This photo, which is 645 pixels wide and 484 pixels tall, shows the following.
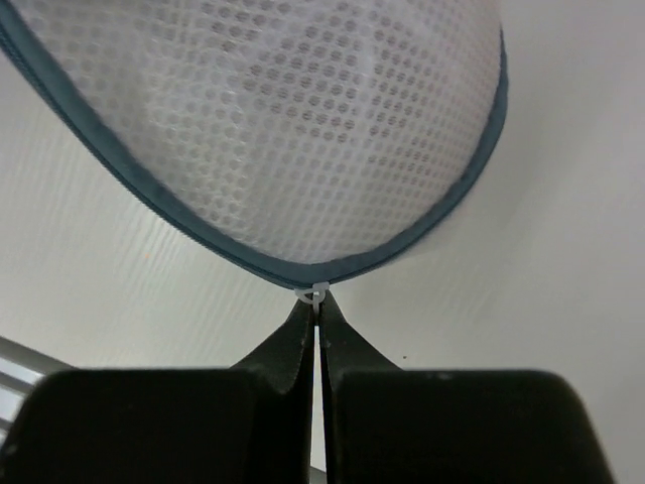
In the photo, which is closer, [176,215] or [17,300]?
[176,215]

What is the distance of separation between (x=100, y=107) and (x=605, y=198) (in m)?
0.238

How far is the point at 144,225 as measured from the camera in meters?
0.211

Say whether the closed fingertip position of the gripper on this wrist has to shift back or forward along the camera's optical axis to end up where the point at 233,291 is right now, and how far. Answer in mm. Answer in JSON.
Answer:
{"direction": "forward", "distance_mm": 71}

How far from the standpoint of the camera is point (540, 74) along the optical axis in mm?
197

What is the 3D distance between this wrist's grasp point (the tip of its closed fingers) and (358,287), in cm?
7.5

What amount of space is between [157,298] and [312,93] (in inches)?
6.40

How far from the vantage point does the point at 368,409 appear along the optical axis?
0.032 meters

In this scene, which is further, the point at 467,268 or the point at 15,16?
the point at 467,268

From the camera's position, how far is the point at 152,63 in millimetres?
97

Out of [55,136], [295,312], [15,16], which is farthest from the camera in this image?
[55,136]

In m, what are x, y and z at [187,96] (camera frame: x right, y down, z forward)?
(-0.034, -0.037, 0.099)

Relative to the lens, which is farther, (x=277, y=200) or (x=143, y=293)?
(x=143, y=293)

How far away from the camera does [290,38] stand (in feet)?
0.326

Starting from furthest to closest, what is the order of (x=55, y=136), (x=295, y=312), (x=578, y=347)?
(x=578, y=347)
(x=55, y=136)
(x=295, y=312)

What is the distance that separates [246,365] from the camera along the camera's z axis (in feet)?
0.264

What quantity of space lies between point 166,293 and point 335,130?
154 mm

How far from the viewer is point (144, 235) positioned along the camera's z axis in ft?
0.697

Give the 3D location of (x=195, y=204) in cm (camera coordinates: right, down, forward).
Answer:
(-3.4, -1.0, 10.6)

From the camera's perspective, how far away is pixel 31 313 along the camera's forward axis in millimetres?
221

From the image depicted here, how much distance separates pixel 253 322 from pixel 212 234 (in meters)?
0.124

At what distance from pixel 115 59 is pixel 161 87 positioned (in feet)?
0.039

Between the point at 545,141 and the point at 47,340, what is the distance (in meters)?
0.297

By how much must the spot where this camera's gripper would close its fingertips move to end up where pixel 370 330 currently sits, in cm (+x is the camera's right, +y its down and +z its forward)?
(3.0, 2.9, 7.7)

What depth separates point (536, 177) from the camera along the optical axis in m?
0.208

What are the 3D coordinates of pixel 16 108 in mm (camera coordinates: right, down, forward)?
(-154, -68, 197)

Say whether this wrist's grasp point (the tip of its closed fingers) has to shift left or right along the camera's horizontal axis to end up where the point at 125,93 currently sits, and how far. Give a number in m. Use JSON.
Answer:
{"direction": "left", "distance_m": 0.047}
